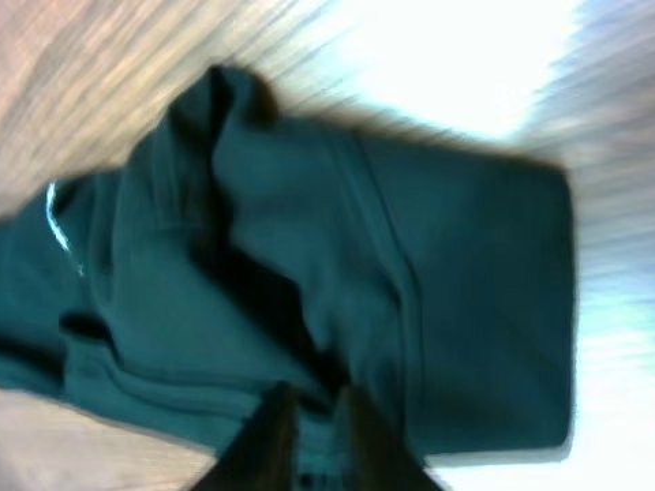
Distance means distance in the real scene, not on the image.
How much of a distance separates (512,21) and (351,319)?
0.119m

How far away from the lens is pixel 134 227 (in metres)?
0.203

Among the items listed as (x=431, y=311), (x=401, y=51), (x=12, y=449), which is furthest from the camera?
(x=12, y=449)

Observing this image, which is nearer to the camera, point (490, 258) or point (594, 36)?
point (594, 36)

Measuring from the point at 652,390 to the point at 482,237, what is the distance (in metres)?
0.080

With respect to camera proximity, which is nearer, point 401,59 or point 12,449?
point 401,59

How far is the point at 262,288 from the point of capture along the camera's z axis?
200 mm

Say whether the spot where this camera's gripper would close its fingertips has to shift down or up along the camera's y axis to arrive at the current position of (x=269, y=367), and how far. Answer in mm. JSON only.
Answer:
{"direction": "down", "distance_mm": 21}

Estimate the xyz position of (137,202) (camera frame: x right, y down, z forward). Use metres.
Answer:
(-0.087, -0.020, 0.200)

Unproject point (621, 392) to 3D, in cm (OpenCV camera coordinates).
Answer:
(10.6, 5.3, 16.1)

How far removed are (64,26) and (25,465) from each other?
46.8 centimetres

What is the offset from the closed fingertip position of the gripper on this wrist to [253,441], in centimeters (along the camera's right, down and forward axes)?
(-0.9, -0.5, -2.9)

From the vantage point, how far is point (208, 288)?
19.5 centimetres

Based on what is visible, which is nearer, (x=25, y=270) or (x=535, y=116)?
(x=535, y=116)

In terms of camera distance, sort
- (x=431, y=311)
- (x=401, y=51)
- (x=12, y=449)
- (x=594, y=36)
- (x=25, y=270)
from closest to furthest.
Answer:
(x=594, y=36)
(x=401, y=51)
(x=431, y=311)
(x=25, y=270)
(x=12, y=449)

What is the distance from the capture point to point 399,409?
188 mm

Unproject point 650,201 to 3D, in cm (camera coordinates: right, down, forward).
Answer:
(9.7, -1.3, 13.5)

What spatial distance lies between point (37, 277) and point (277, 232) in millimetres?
205

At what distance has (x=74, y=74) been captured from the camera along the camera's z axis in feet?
0.696

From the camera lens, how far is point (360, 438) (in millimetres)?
67

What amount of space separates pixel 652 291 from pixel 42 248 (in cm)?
31.5

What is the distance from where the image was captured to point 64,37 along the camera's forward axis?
205mm

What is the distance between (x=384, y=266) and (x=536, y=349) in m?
0.064

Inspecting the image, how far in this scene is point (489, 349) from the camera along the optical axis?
0.170 metres

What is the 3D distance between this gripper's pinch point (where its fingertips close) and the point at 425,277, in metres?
0.086

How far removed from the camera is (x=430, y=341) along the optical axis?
0.175 m

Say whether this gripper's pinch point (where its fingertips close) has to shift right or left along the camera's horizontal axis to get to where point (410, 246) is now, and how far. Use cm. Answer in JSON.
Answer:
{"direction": "right", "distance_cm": 3.3}
